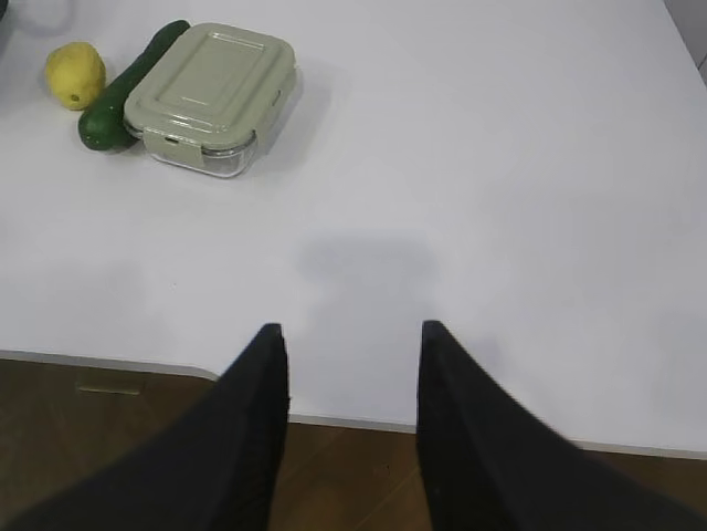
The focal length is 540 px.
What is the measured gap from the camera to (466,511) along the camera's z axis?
0.079 metres

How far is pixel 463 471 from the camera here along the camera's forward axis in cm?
8.2

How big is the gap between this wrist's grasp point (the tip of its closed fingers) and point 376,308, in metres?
0.262

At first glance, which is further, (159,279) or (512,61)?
(512,61)

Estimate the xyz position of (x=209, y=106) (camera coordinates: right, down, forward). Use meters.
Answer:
(-0.110, -0.104, 0.408)

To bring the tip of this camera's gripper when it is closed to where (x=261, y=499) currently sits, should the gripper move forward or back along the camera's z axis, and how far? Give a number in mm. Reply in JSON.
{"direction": "back", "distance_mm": 29}

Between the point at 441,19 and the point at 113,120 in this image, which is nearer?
the point at 113,120

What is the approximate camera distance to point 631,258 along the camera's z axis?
0.421 metres

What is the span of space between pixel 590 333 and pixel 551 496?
351 millimetres

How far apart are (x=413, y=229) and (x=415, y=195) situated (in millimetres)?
36

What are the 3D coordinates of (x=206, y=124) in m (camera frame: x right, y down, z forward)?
(-0.109, -0.088, 0.395)

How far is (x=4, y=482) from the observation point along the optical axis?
0.916 m

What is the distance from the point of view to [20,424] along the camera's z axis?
97.2cm

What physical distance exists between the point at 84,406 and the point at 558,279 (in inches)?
36.03

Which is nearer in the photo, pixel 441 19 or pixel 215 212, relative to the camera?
pixel 215 212

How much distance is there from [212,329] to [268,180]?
0.138 metres

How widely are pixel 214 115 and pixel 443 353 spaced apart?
0.344m

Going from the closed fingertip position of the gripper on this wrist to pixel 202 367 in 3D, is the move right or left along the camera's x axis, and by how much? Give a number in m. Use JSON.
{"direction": "left", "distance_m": 0.097}

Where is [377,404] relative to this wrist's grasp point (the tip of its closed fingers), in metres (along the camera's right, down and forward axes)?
(0.015, 0.074, 0.221)

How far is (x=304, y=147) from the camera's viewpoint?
0.470 meters

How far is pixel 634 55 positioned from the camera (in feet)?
1.903

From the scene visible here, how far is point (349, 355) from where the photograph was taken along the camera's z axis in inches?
14.17

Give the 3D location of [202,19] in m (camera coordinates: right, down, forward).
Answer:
(-0.160, -0.235, 0.569)

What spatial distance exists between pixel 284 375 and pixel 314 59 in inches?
18.91

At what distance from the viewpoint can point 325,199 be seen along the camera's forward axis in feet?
1.434
